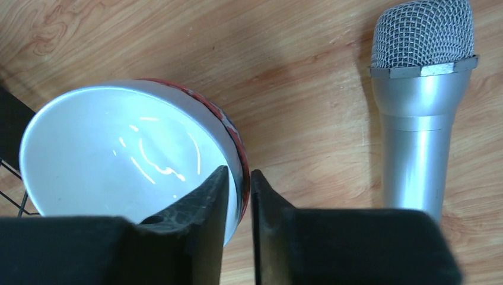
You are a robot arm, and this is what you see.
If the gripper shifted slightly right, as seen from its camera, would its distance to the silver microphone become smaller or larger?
smaller
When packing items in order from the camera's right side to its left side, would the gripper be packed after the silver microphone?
yes
